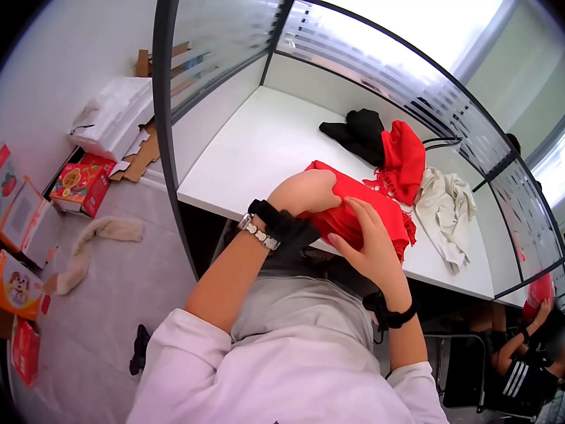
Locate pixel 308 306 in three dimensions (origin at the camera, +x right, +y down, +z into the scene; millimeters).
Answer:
(45, 167, 359)

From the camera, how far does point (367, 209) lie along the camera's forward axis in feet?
1.107

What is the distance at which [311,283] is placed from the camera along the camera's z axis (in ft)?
1.356

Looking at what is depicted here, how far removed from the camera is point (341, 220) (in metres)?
0.367

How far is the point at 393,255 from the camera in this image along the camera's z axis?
0.308 meters

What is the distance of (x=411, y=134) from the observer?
1.680ft

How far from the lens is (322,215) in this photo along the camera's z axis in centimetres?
36.0

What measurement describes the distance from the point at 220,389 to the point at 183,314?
0.388 ft

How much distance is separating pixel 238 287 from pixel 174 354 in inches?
4.92

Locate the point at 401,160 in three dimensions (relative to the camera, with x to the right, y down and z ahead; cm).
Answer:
(32.2, -14.6, 52.1)

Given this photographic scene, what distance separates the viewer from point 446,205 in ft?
1.841

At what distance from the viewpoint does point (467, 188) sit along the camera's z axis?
56.5 cm

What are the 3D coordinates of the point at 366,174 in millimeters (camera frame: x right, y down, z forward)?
(219, -100, 535)

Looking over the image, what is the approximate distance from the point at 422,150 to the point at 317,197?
17.78 inches

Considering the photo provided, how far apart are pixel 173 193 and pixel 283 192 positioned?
0.673ft

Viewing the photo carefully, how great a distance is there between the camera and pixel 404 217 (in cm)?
45.4
